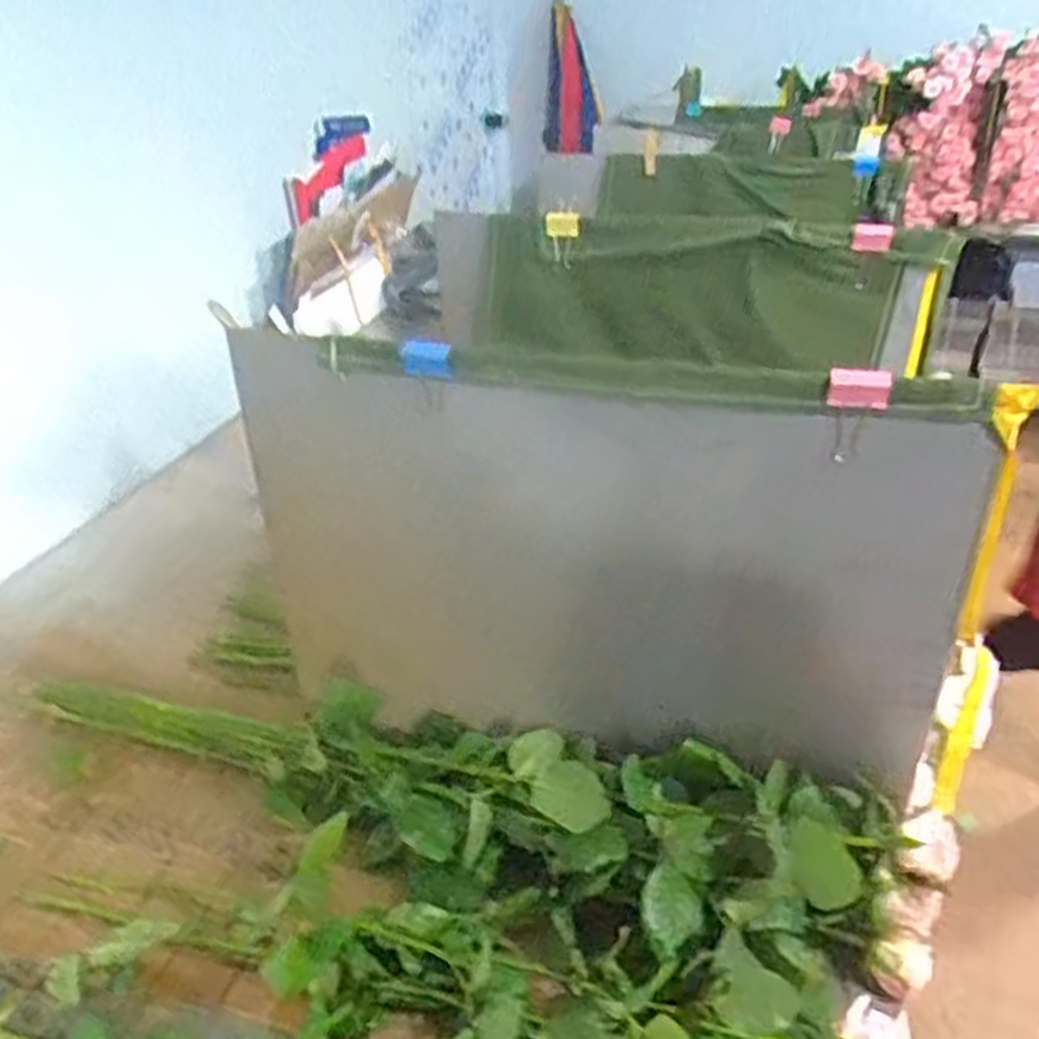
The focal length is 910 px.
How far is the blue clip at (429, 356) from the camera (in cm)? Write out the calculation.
Edge pixels: (400, 358), (449, 358)
True span: about 3.2 cm
Span in the image = 449 - 400 = 49 px
Distance from the camera = focal length * true span / span in the image = 910 * 3.2 / 49 = 59.4 cm
